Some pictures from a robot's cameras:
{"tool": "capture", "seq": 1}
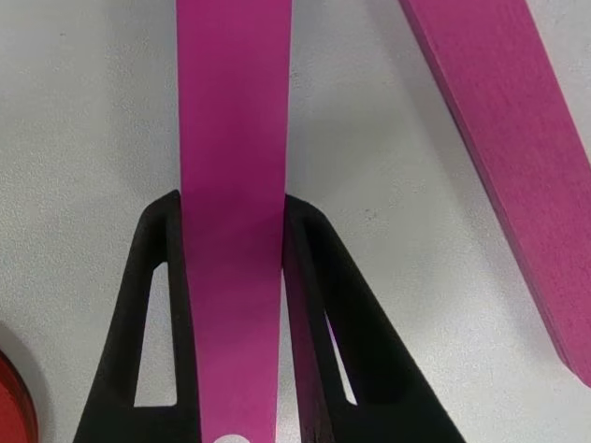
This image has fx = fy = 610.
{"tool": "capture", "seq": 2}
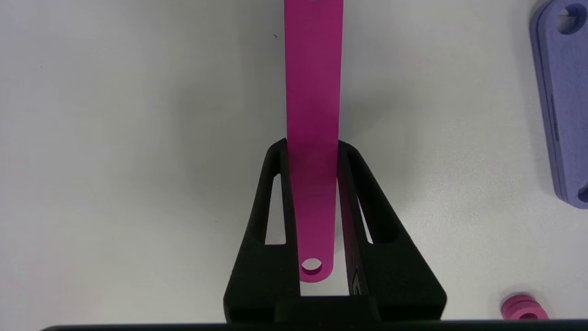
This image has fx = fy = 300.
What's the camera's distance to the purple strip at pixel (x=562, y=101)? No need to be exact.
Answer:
11 cm
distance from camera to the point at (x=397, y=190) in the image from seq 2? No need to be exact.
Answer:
14 cm
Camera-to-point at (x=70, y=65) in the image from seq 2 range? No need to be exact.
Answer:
13 cm
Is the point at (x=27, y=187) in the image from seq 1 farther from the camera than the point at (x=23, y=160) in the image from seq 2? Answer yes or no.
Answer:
no
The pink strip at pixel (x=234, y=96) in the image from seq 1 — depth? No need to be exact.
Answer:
10 cm
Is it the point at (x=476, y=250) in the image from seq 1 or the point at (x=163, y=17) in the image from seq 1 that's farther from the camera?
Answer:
the point at (x=476, y=250) in the image from seq 1
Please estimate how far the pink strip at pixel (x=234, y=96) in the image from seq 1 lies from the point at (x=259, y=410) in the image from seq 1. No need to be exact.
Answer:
7 cm
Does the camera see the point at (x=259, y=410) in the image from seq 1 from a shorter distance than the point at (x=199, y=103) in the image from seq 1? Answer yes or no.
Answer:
no
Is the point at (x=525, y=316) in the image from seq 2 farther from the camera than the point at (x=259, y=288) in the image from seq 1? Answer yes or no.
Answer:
yes
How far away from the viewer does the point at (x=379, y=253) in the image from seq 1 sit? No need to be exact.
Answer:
14 cm
